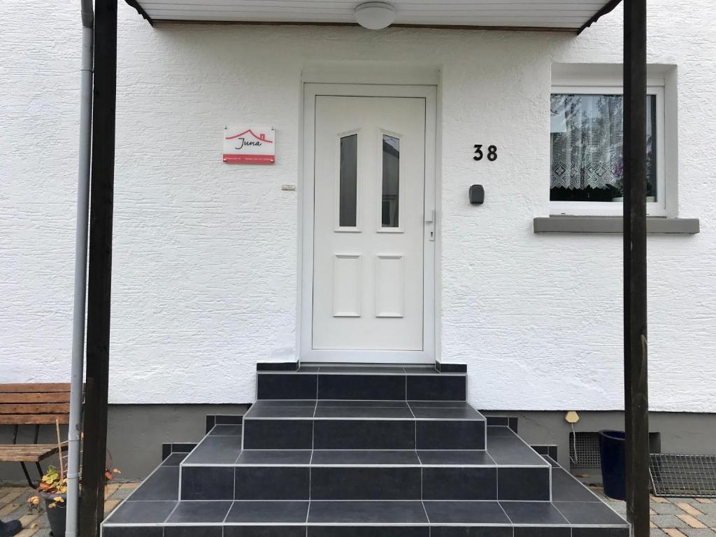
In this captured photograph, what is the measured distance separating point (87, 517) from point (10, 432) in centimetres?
152

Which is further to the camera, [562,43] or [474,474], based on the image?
[562,43]

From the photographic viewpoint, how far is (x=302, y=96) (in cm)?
423

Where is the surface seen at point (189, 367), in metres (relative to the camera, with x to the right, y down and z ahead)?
(-1.24, 0.72, 3.97)

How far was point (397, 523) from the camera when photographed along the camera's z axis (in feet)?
9.16

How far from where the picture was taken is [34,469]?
394 centimetres

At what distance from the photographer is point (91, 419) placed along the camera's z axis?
9.27ft

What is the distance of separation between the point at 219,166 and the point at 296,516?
245 cm

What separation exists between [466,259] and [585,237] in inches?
35.3

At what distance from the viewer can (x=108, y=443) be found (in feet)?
12.9

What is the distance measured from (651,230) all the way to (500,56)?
169 centimetres

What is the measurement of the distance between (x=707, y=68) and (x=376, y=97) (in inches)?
97.1

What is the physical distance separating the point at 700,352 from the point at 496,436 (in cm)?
169

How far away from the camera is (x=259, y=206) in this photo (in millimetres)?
3994

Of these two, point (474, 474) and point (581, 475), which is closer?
point (474, 474)

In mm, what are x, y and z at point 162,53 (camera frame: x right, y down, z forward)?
(-1431, -1575, 3971)

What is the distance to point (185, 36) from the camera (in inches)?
156

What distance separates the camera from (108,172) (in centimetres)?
288

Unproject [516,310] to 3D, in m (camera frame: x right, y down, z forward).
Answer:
(1.18, 0.31, 4.03)

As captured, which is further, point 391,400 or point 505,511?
point 391,400

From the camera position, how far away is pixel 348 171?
4.33m
